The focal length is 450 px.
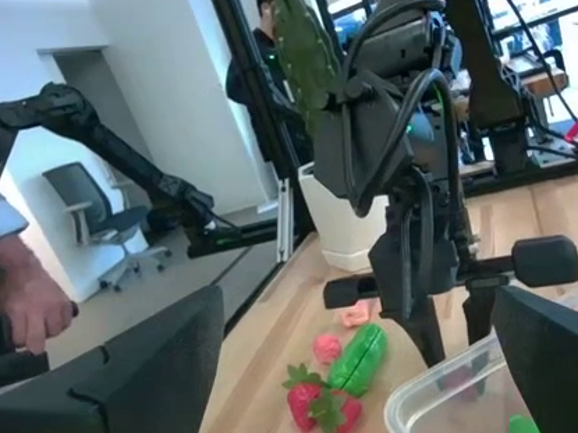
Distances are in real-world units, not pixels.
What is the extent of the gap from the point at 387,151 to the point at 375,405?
0.212 metres

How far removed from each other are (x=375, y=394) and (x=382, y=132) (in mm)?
221

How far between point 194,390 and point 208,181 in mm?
4479

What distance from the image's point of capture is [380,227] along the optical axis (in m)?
0.583

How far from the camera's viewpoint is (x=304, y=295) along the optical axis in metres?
0.590

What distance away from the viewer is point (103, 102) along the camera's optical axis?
425.9 cm

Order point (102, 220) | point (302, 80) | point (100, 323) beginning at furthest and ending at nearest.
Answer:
point (102, 220) → point (100, 323) → point (302, 80)

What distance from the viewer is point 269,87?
2.486 ft

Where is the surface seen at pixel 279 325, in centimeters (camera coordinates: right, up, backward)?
(-1.1, -12.9, -53.9)

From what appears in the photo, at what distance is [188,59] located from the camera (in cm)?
407.4

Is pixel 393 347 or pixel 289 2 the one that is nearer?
pixel 393 347

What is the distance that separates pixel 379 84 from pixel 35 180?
3979mm

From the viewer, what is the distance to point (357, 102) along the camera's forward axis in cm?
26.9

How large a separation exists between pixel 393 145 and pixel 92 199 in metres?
3.919

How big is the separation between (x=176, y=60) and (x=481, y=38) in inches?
155.27

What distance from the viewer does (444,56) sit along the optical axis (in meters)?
0.307

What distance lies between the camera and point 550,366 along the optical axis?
82mm

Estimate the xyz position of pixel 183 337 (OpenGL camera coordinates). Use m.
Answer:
(-0.018, -0.021, -0.081)

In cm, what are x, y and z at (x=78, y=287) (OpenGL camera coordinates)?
(-169.1, -57.8, -380.3)

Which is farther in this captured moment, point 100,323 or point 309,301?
point 100,323

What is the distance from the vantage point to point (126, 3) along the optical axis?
4.105 m

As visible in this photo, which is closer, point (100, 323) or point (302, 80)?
point (302, 80)

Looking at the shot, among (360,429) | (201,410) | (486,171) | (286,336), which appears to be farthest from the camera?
(486,171)
